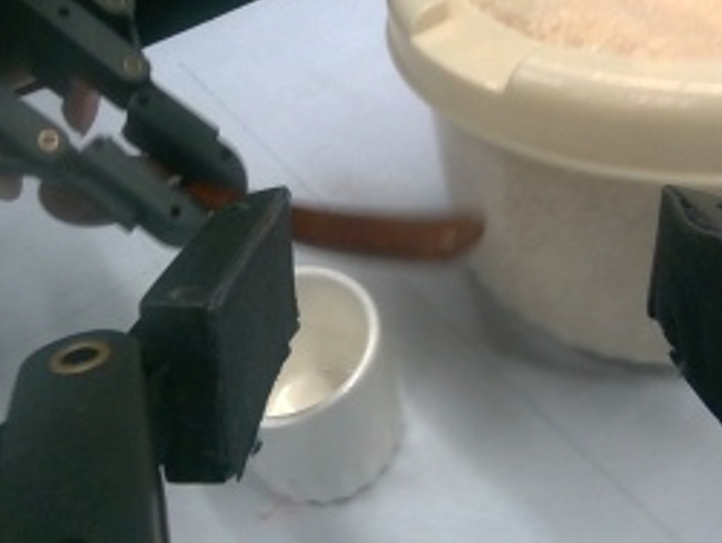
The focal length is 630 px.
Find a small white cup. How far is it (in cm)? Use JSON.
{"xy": [330, 426], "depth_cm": 19.8}
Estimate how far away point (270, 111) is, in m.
0.435
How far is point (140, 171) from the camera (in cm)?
16.9
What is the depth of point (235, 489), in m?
0.246
